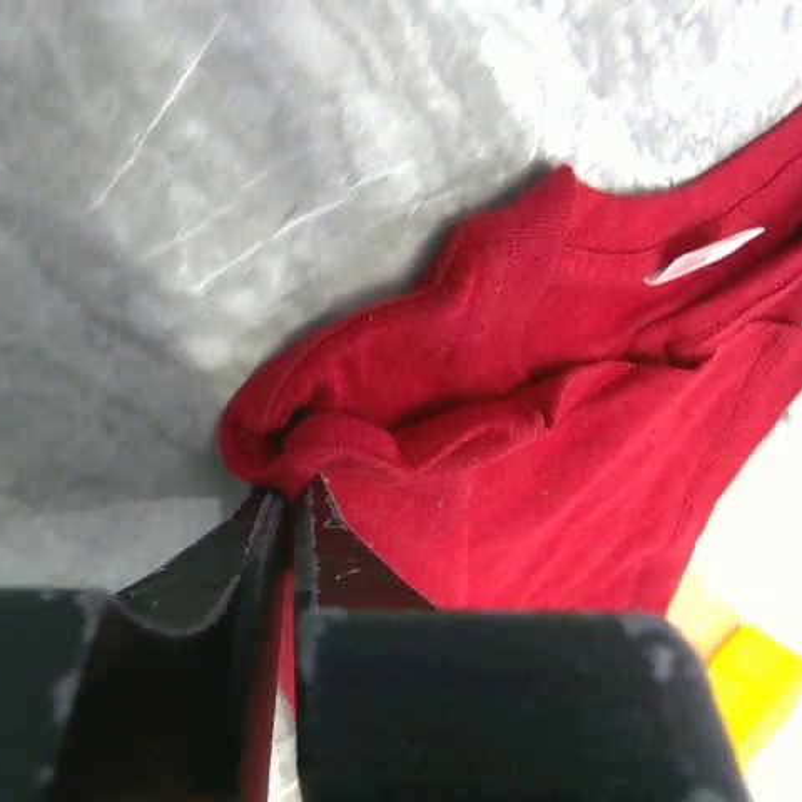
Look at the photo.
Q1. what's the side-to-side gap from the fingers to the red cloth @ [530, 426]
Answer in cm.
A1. 6.3 right

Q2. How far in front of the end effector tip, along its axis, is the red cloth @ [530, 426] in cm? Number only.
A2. 2.8

